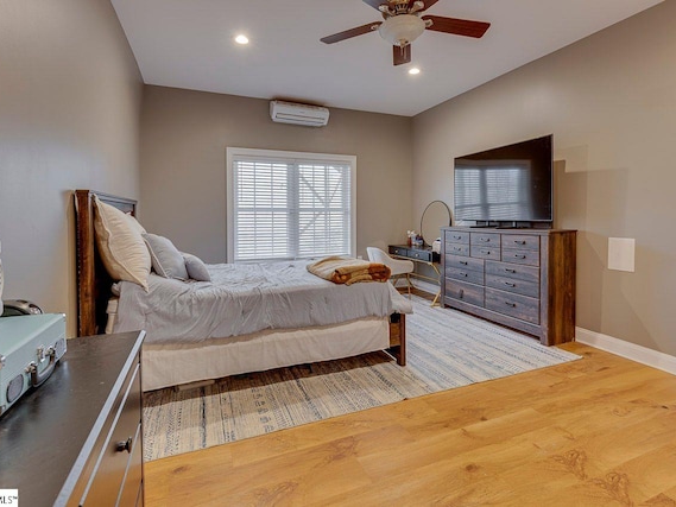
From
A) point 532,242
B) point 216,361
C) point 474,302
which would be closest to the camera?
point 216,361

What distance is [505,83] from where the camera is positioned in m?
4.08

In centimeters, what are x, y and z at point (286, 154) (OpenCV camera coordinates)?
(-70, -136, 504)

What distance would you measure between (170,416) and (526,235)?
319 cm

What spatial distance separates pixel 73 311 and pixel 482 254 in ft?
11.6

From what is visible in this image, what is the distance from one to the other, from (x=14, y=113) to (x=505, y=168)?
381 centimetres

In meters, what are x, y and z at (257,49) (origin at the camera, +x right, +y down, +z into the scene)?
(-0.76, -1.93, 3.46)

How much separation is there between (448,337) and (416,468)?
192 centimetres

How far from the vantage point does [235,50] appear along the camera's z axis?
3.49 metres

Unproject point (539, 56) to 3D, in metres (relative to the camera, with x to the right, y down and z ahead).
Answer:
(2.03, -1.98, 3.64)

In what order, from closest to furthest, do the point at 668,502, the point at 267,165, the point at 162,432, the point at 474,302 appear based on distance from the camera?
the point at 668,502 → the point at 162,432 → the point at 474,302 → the point at 267,165

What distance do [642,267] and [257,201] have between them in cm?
420

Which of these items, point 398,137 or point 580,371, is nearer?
point 580,371

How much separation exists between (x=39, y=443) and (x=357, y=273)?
2.22 meters

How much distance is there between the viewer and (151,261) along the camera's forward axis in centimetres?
246

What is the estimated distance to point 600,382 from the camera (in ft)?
8.30

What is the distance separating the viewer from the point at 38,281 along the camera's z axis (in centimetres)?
159

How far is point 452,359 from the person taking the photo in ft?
9.71

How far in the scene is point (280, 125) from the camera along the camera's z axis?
196 inches

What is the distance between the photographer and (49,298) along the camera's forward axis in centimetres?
171

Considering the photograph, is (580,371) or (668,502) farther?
(580,371)

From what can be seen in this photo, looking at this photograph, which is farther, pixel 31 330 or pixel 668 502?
pixel 668 502

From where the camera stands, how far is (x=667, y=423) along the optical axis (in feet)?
6.62
